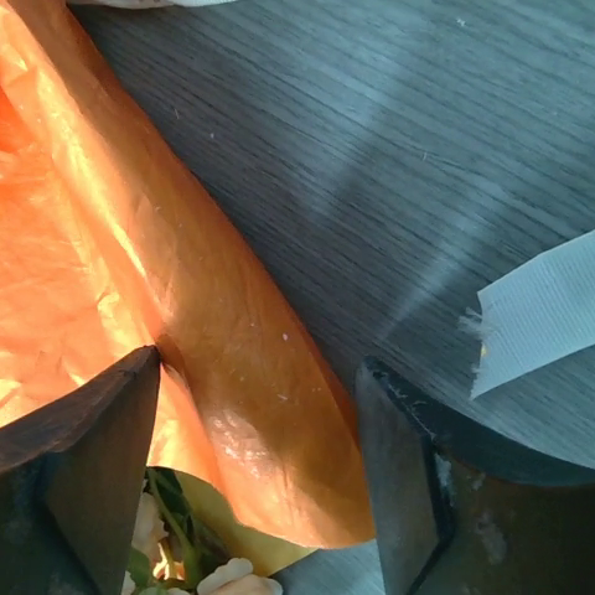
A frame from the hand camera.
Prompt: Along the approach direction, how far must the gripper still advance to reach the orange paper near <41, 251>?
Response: 3.7 cm forward.

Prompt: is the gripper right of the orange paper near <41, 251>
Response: Yes.

